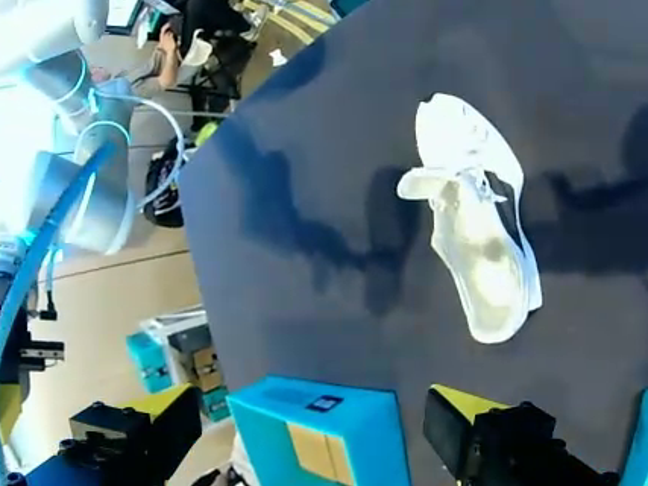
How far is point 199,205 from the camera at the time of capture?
88.9cm

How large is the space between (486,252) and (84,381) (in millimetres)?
2467

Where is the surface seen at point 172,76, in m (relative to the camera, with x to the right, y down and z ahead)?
(-0.886, -1.012, 1.578)

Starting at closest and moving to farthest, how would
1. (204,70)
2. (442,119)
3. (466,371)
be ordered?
(442,119) → (466,371) → (204,70)

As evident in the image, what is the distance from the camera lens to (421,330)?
0.453 meters

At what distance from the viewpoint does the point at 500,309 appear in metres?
0.291

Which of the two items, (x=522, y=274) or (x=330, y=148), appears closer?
(x=522, y=274)

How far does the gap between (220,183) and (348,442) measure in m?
0.660

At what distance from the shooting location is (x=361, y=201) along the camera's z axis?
0.500 m

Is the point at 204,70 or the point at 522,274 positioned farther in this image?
the point at 204,70

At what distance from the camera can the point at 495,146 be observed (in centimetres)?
30.9

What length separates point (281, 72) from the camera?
58.0 cm

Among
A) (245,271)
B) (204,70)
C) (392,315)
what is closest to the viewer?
(392,315)

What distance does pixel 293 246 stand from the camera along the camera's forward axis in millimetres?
624

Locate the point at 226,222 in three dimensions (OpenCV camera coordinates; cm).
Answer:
(-24.6, -5.4, 78.9)

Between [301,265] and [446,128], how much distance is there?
38.5 cm

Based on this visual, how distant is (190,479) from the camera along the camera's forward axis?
1.811 meters

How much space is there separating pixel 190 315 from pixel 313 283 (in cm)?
175.3

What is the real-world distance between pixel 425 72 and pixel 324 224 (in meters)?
0.305

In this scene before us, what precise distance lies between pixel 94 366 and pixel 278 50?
241.2 cm

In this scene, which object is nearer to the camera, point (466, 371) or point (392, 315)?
point (466, 371)

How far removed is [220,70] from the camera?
1.955 meters

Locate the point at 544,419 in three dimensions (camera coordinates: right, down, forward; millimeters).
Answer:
(62, 47, 63)
